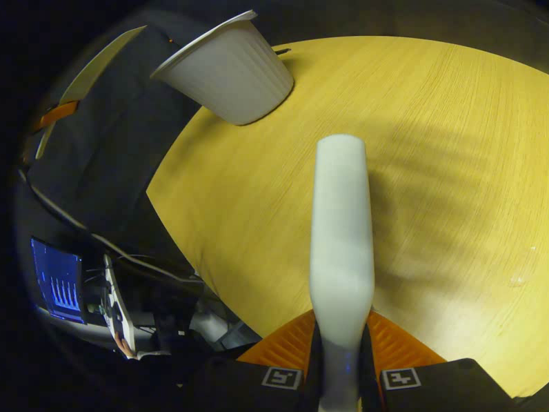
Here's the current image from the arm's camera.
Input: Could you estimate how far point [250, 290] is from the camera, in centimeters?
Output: 29.5 cm.
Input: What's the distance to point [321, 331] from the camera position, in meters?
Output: 0.093 m.
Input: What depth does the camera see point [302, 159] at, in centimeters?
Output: 29.5 cm.
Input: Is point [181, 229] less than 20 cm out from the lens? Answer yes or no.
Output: No.
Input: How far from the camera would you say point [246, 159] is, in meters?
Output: 0.358 m.
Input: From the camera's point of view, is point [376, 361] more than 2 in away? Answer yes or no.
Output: Yes.
